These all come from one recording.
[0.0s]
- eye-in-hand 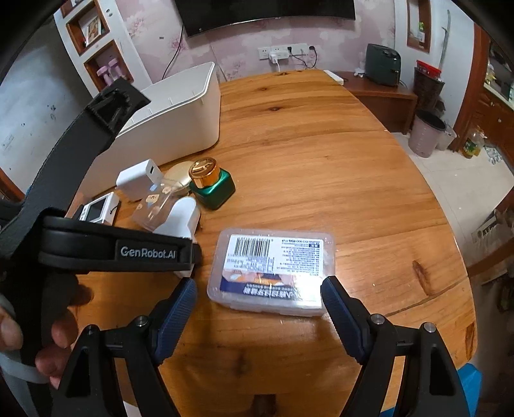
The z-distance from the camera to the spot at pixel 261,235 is 144 millimetres.
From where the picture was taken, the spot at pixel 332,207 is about 181 millimetres away.
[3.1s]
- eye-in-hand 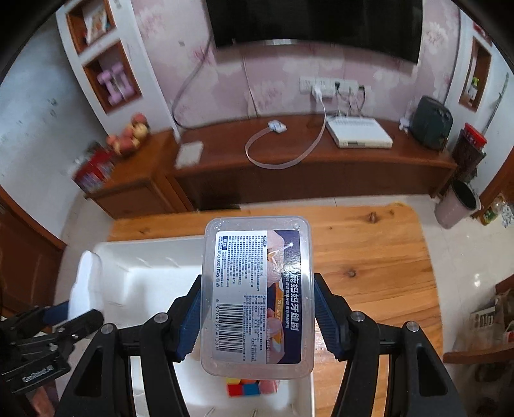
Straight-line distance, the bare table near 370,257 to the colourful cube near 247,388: 252 millimetres.
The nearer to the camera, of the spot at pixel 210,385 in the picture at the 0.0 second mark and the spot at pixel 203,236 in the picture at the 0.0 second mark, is the spot at pixel 210,385 in the picture at the 0.0 second mark.
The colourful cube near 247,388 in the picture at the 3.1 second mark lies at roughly 160 millimetres from the camera.
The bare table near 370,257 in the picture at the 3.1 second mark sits 275 millimetres from the camera.
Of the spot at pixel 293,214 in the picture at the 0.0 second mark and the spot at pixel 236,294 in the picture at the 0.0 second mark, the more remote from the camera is the spot at pixel 293,214 in the picture at the 0.0 second mark.
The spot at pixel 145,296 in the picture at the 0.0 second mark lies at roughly 169 millimetres from the camera.
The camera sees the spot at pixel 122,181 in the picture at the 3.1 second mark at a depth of 716 millimetres.
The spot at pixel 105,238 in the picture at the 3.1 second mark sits 1173 millimetres from the camera.
